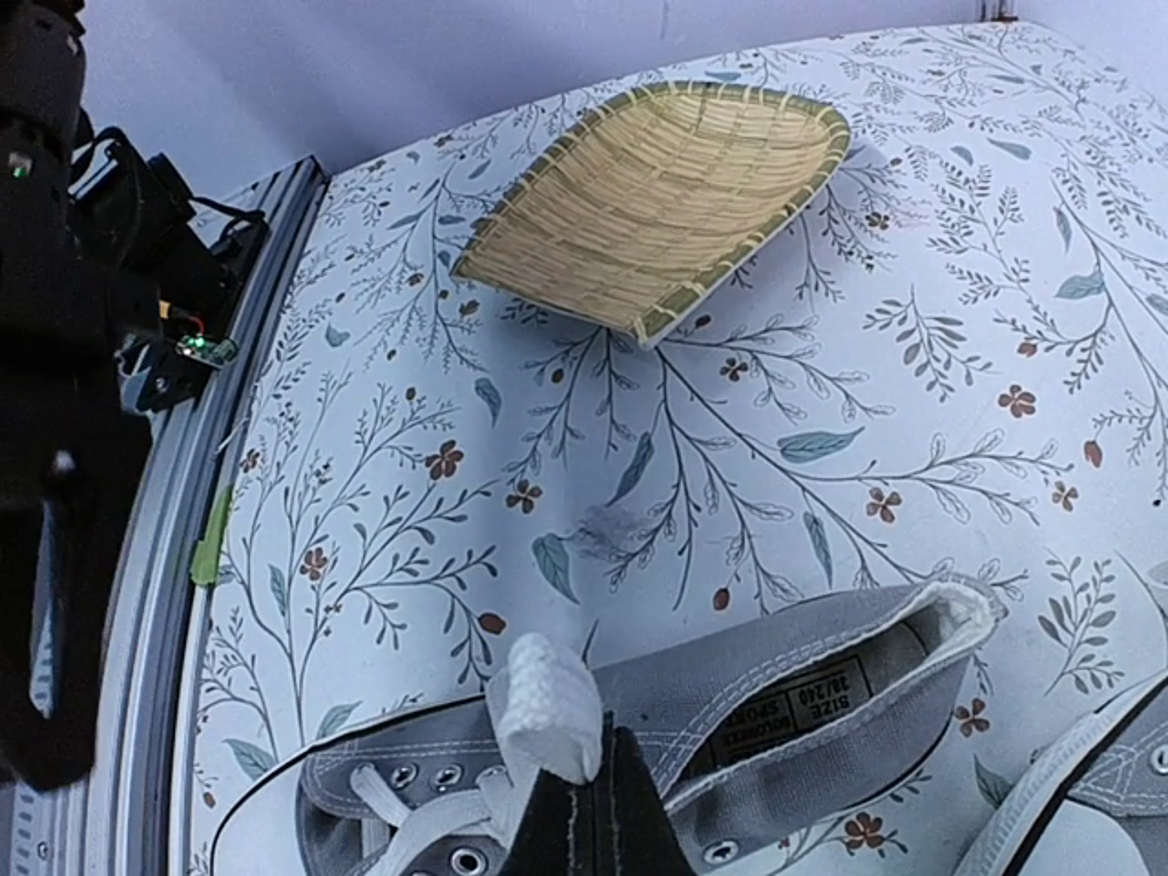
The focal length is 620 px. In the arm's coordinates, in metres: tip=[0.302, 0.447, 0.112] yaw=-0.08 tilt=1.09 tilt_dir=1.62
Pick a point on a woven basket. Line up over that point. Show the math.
Woven basket: at (676, 177)
Going straight down, the gripper lands at: (594, 751)
Error right in the image ≈ 0.033 m
Error up in the image ≈ 0.310 m
Image right, in the arm's axes = (cos(yaw), sin(yaw)) = (cos(-0.08), sin(-0.08)) = (0.997, -0.080)
Image up, in the arm's axes = (-sin(yaw), cos(yaw)) = (0.080, 0.997)
Move = error right × image right + error up × image up = 0.033 × (0.997, -0.080) + 0.310 × (0.080, 0.997) = (0.058, 0.306) m
New position = tip + move = (0.302, 0.447) + (0.058, 0.306) = (0.360, 0.753) m
Distance to move = √(0.058² + 0.306²) = 0.311 m
Lined up before the move (within 0.02 m)? 0.311 ≥ 0.02, so no
